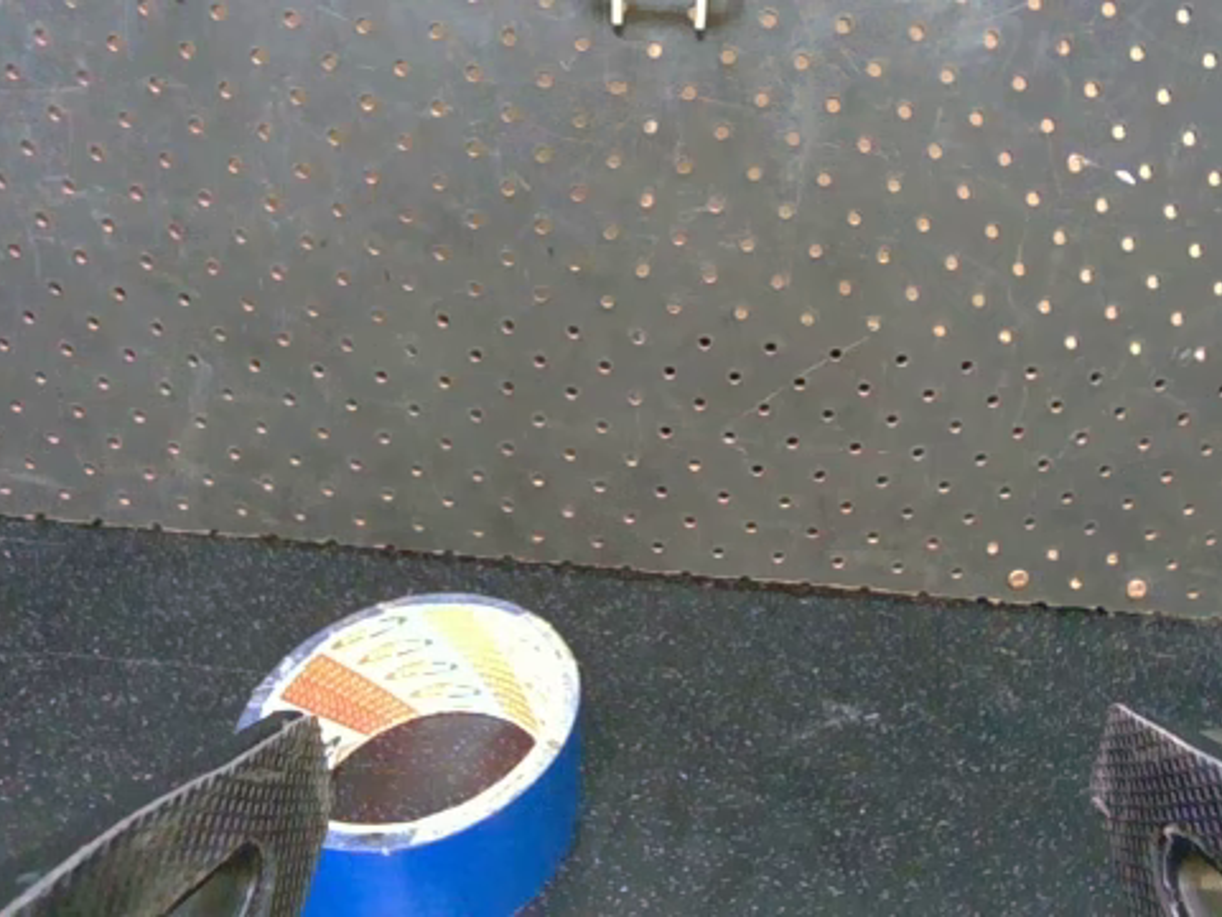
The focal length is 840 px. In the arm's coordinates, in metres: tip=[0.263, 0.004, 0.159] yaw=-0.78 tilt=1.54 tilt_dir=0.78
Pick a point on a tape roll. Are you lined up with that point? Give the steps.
Tape roll: pixel (439, 686)
Spot straight below the gripper: below the image
Gap right in the image ≈ -0.084 m
Gap up in the image ≈ 0.132 m
Image right, in the arm's axes = (cos(yaw), sin(yaw)) = (cos(-0.78), sin(-0.78)) = (0.711, -0.703)
Image up, in the arm's axes = (-sin(yaw), cos(yaw)) = (0.703, 0.711)
Move = gap right * image right + gap up * image up = -0.084 * (0.711, -0.703) + 0.132 * (0.703, 0.711) = (0.033, 0.153) m
Goal = tip + move = (0.263, 0.004) + (0.033, 0.153) = (0.296, 0.157) m
Distance to move = sqrt(0.033^2 + 0.153^2) = 0.157 m
Lined up (within 0.02 m)? 0.157 >= 0.02, so no
